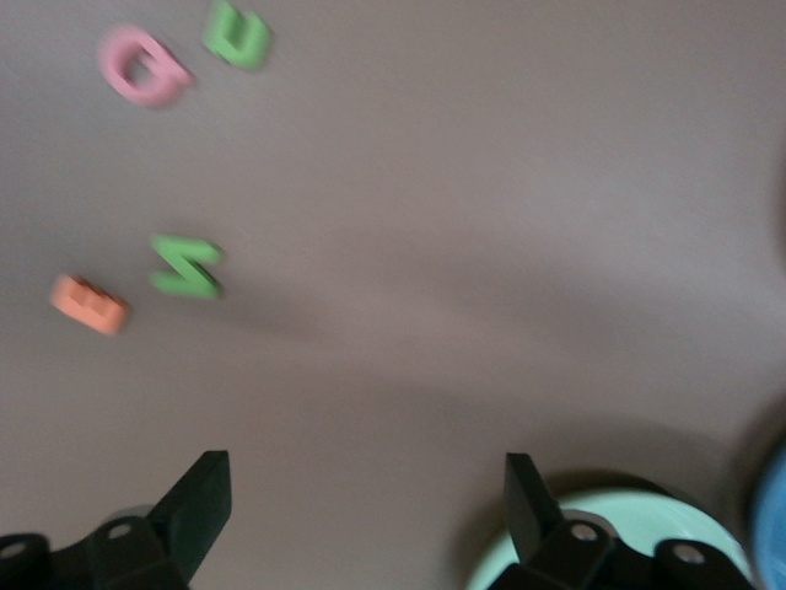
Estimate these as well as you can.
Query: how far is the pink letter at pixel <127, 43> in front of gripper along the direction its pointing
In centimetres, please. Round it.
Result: ~8 cm
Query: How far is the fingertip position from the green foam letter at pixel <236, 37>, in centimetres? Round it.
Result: ~22 cm
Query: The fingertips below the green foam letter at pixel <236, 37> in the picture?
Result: yes
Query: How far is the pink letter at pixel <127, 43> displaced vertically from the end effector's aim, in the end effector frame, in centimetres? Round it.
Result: up 18 cm
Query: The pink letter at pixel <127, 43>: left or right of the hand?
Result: left
